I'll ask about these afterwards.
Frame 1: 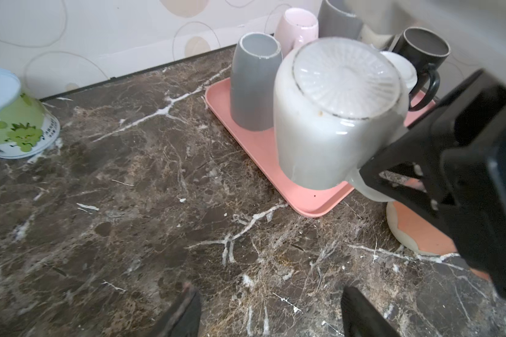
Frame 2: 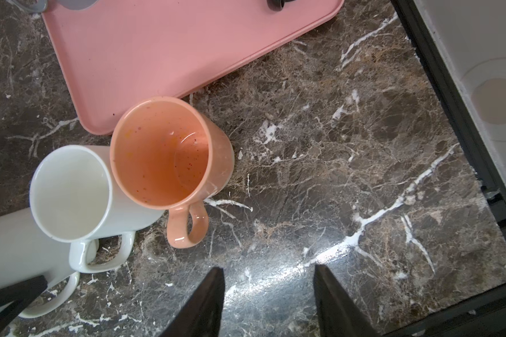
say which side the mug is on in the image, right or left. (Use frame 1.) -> Right
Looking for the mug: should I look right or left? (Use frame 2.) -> Left
